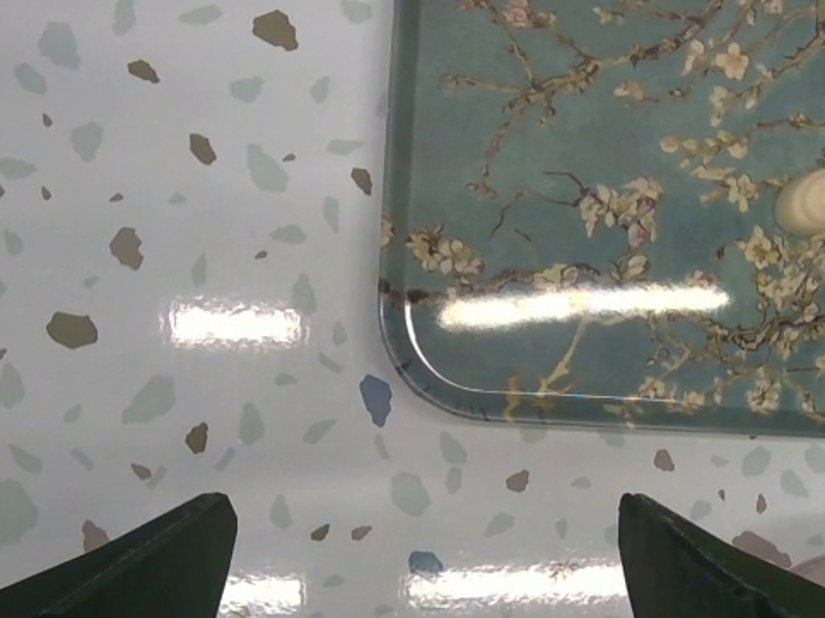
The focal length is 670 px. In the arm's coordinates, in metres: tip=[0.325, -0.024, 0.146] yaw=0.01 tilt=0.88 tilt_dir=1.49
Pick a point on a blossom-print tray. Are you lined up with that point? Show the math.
Blossom-print tray: at (591, 267)
Where the gripper would land, going straight down: (401, 465)
Gap right in the image ≈ 0.081 m
Gap up in the image ≈ 0.084 m
Image right, in the arm's axes = (cos(yaw), sin(yaw)) = (cos(0.01), sin(0.01)) = (1.000, 0.010)
Image up, in the arm's axes = (-sin(yaw), cos(yaw)) = (-0.010, 1.000)
Move = gap right × image right + gap up × image up = 0.081 × (1.000, 0.010) + 0.084 × (-0.010, 1.000) = (0.080, 0.085) m
Goal = tip + move = (0.325, -0.024) + (0.080, 0.085) = (0.405, 0.061) m
Distance to move = √(0.080² + 0.085²) = 0.117 m
Lined up (within 0.02 m)? 0.117 ≥ 0.02, so no
